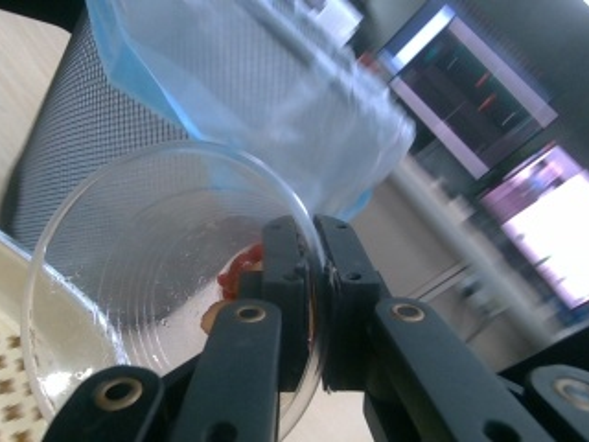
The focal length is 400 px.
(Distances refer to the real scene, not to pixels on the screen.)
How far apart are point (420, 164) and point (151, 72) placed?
5.700 ft

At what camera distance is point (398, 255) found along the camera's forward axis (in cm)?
156.7

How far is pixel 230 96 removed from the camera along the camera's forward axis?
0.18 metres

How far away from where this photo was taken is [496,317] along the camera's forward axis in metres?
1.47

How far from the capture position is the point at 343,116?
0.646 ft

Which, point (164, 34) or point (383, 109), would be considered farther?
point (383, 109)

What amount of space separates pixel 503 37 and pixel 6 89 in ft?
11.11

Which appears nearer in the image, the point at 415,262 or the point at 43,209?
the point at 43,209

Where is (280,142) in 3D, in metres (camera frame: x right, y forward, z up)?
(-0.007, 0.195, 0.038)

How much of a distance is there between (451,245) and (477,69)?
29.62 inches

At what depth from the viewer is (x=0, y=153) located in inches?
14.54

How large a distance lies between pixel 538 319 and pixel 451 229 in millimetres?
419

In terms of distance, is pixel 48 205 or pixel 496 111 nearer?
pixel 48 205

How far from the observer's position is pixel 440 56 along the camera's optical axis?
1.71 metres

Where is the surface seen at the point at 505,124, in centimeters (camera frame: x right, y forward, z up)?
(84.4, 166.5, 38.9)

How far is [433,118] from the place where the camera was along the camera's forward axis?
176.6cm

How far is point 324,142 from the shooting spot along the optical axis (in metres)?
0.20
